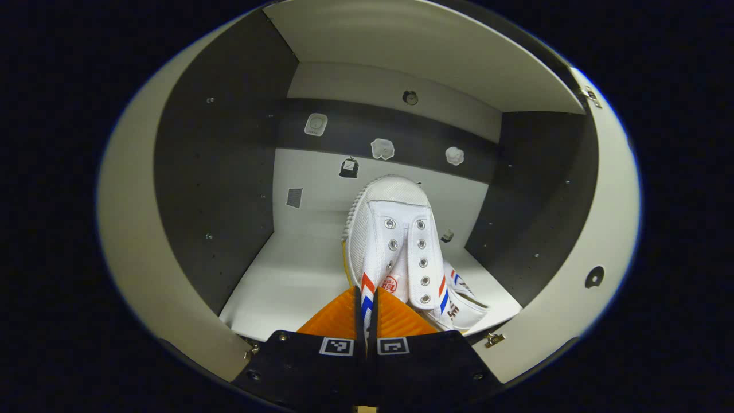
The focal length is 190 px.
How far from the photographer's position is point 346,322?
0.256 feet

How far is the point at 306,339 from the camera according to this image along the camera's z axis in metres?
0.053
